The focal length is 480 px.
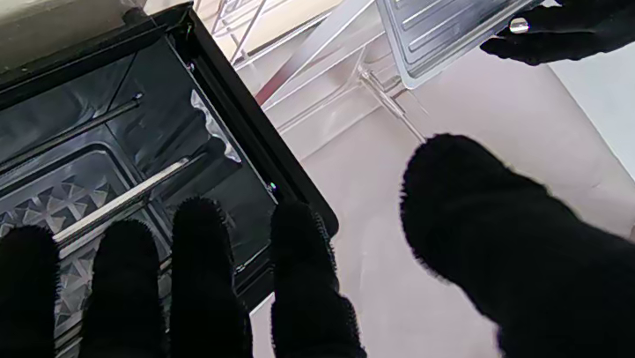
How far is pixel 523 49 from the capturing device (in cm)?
54.8

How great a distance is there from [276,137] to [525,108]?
70.8 centimetres

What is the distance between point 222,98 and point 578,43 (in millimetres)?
409

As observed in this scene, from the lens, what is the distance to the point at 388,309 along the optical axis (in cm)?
64.6

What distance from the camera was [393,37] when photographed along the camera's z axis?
0.444 m

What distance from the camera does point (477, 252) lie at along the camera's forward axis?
0.073 m

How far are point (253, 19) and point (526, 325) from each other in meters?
0.409

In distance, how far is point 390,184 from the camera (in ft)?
2.376

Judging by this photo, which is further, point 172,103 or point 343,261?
point 343,261

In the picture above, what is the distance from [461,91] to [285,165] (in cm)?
61.7

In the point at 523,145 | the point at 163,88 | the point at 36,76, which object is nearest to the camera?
the point at 36,76

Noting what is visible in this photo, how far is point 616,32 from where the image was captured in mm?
497

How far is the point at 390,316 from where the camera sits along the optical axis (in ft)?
2.110

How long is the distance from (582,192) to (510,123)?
16.4 cm

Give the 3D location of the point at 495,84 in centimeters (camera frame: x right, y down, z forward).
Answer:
(29.9, -16.4, 86.8)

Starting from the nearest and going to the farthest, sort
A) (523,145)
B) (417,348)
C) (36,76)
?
1. (36,76)
2. (417,348)
3. (523,145)

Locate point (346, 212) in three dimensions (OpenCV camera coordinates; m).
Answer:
(0.037, 0.044, 0.680)

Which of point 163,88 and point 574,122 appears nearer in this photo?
point 163,88

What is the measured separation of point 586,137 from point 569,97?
8.0 centimetres

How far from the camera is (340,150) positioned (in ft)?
2.327

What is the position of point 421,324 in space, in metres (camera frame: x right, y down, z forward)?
(0.128, 0.183, 0.652)

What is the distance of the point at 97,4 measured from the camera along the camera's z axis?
0.256m

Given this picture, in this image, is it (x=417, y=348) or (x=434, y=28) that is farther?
(x=417, y=348)
